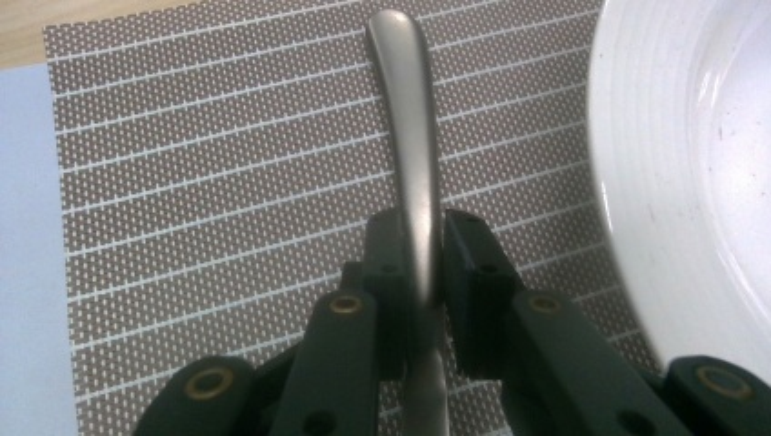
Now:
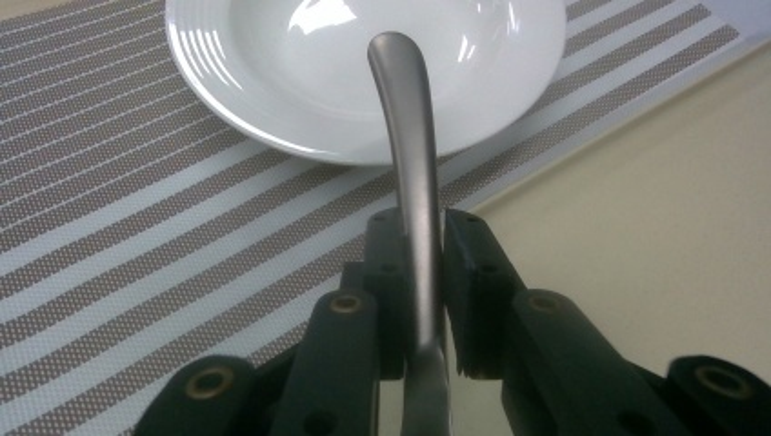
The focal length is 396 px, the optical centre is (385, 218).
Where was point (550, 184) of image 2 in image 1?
out of view
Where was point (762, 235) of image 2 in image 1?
out of view
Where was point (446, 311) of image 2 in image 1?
on the gripper
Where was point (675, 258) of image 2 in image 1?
out of view
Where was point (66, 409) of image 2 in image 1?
out of view
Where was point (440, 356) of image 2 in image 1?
on the gripper
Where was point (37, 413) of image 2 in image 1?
out of view
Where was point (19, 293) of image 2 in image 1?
out of view
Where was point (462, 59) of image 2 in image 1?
out of view
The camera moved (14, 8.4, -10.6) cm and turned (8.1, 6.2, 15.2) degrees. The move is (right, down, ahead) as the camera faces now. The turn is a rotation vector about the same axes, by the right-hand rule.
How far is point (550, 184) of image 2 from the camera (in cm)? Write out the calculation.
In image 1: out of view, so can't triangulate
Estimated depth ≈ 20.3 cm
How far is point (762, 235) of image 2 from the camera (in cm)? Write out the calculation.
In image 1: out of view, so can't triangulate
Estimated depth ≈ 20.2 cm
